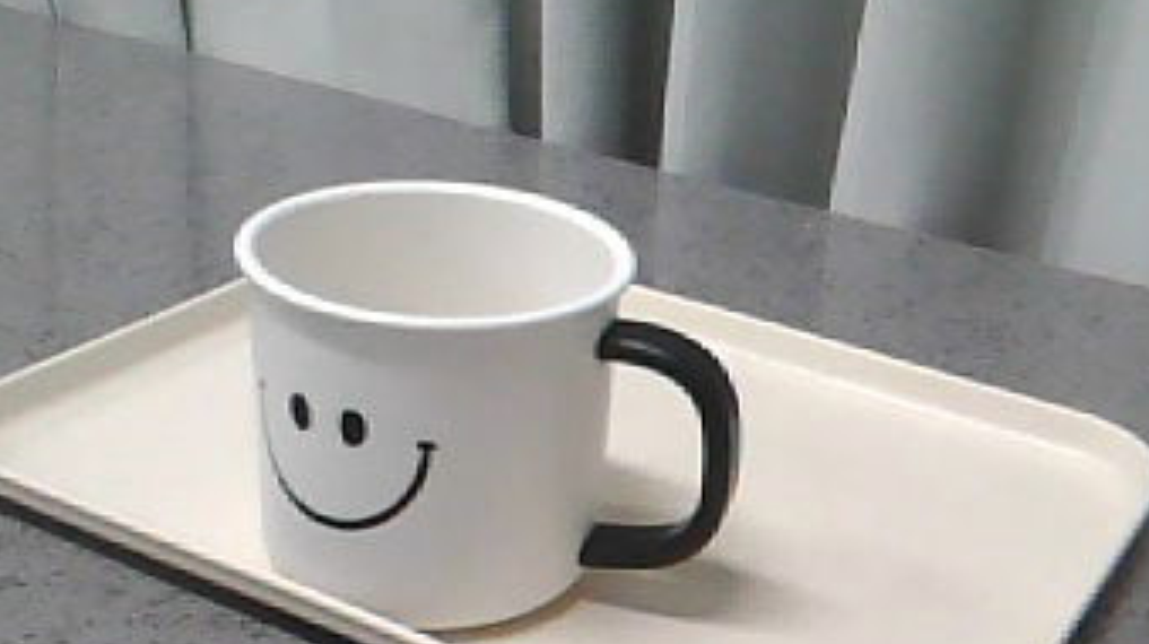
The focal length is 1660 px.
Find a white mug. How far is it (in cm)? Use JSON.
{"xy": [438, 333], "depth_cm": 35.9}
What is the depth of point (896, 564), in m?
0.453
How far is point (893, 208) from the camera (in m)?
0.710
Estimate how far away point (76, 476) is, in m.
0.467
